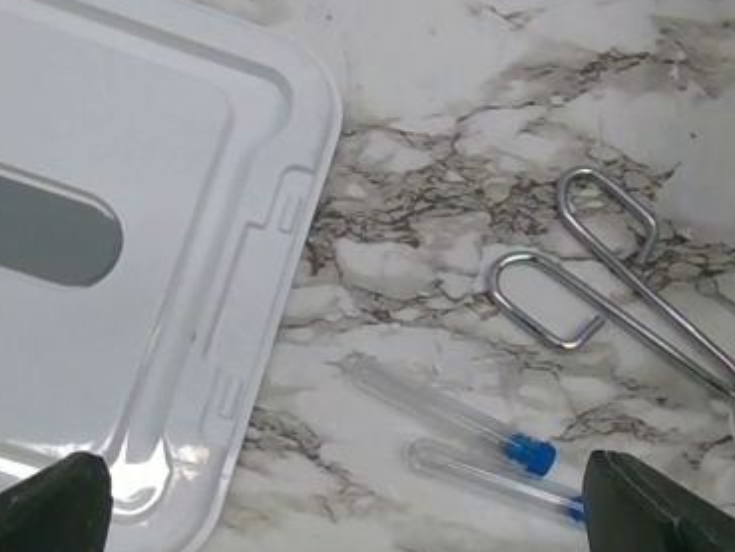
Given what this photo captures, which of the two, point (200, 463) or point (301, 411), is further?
point (301, 411)

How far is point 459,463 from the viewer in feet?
1.05

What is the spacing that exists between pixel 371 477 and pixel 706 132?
0.702 ft

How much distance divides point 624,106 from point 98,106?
0.716 ft

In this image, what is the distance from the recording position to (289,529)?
12.16 inches

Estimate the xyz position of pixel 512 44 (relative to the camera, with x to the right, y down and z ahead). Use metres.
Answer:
(0.063, -0.099, 0.381)

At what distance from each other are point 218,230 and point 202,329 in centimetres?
3.8

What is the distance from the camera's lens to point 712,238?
371 mm

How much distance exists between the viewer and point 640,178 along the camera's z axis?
1.224 feet

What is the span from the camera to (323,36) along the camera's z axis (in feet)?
1.20

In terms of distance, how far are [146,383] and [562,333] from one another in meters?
0.16

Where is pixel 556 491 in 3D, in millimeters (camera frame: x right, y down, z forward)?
(73, 83, 325)

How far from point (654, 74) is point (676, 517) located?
318 mm

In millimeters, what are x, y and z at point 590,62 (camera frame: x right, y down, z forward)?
(98, -92, 385)

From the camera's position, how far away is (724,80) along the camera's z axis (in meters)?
0.39

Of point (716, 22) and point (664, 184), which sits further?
point (716, 22)

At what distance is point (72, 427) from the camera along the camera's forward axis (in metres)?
0.29

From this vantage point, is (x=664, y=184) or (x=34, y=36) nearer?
(x=34, y=36)

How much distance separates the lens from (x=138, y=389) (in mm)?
302

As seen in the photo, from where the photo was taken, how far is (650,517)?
112 mm

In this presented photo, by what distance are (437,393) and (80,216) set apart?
146 millimetres

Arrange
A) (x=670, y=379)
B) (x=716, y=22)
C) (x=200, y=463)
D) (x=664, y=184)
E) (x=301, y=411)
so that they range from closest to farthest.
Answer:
(x=200, y=463)
(x=301, y=411)
(x=670, y=379)
(x=664, y=184)
(x=716, y=22)

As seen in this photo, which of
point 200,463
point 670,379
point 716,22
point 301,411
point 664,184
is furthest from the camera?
point 716,22
